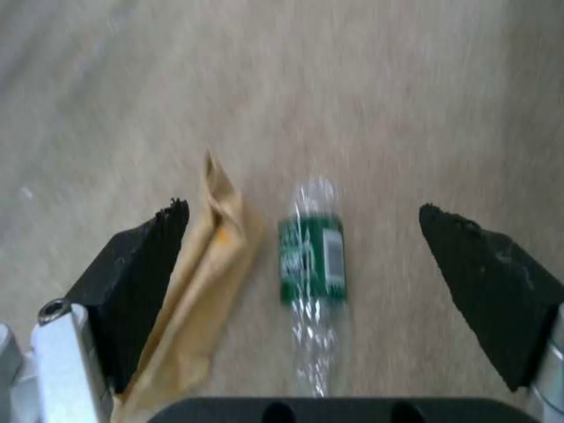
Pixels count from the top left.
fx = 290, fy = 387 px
Could you estimate how far the spot at pixel 322,50 is from the camera? Give it in centimeters. Digits only.
38.5
Compared to the spot at pixel 226,292, how much farther from the lens is the spot at pixel 446,36? Give it in centimeters. Digits only.
6.6
What's the additional depth of the spot at pixel 133,69 compared with the spot at pixel 190,358? Give it in centimeters. Digits only.
17.7
From where this photo was taken, how far away is the spot at pixel 233,30? Give it in centimeters. Digits only.
43.3
Depth of the spot at pixel 524,37 from the viewer? Give it in centimeters. Digits only.
33.3
If you stretched a string from the spot at pixel 233,30 straight to the spot at pixel 524,37, how long would it be? Give it in centimeters. Digits only.
37.3
